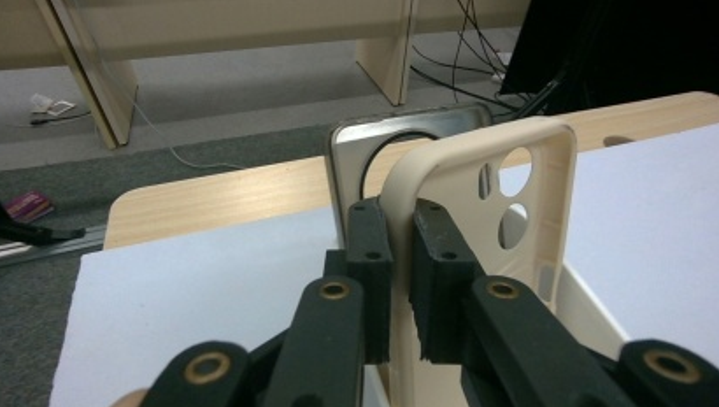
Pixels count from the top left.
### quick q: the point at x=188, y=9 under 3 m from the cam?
Yes

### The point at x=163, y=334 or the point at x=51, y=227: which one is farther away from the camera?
The point at x=51, y=227

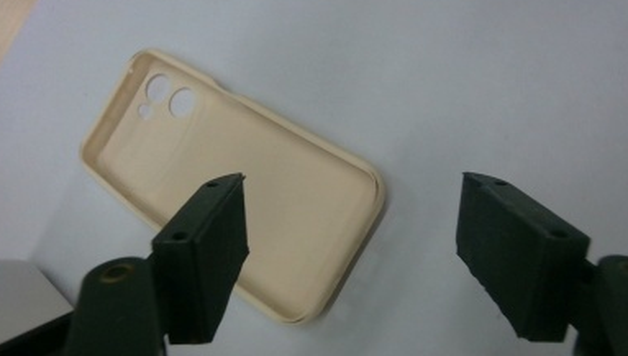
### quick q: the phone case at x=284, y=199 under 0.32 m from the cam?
Yes

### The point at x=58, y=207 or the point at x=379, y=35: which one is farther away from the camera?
The point at x=58, y=207

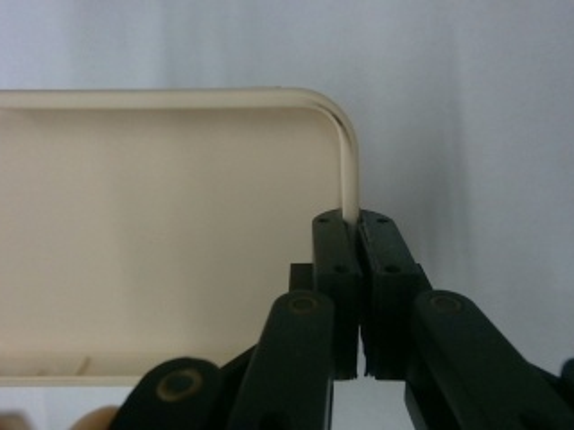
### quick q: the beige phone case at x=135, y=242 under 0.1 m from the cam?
No

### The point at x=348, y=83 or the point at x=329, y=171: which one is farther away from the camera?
The point at x=348, y=83

